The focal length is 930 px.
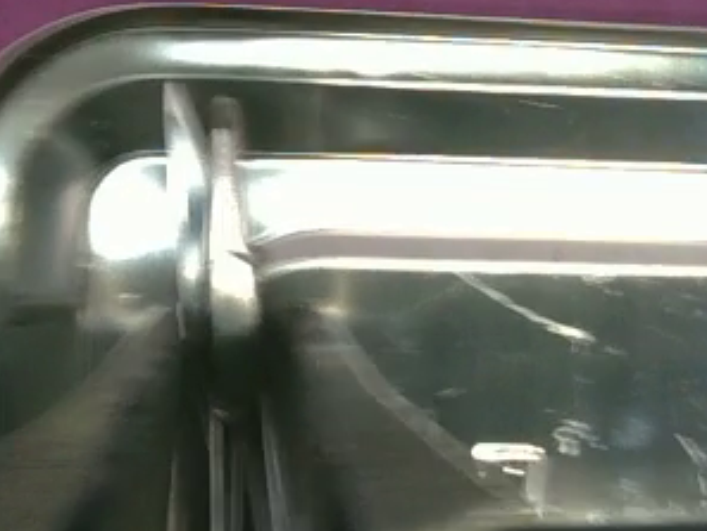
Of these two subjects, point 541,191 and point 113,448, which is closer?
point 113,448

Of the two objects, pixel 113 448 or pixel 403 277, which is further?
pixel 403 277

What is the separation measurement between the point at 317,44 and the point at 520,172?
38 mm

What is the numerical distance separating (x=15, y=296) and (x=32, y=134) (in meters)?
0.025

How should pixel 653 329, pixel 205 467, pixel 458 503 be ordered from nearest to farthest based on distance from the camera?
pixel 458 503, pixel 205 467, pixel 653 329

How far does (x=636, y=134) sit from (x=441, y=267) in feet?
0.128

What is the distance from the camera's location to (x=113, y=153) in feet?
0.461

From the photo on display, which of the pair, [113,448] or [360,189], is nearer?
[113,448]

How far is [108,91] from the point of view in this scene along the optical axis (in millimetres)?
138

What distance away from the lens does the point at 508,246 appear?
0.150 metres

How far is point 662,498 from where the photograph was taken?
16.3cm

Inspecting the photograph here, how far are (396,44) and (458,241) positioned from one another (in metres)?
0.033

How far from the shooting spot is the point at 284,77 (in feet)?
0.464

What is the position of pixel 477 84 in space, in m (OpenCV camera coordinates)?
(0.020, -0.029, 0.147)

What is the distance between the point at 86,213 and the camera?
14.1 cm

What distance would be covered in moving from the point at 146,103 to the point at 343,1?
38mm

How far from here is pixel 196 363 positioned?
0.439 ft

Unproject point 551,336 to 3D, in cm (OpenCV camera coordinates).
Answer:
(3.2, 1.1, 15.4)

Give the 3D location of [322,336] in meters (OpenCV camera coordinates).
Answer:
(-0.004, 0.010, 0.131)

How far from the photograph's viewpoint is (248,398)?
133mm

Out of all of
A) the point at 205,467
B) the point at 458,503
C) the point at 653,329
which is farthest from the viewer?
the point at 653,329

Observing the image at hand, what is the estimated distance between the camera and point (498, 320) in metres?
0.152

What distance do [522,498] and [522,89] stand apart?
0.218ft
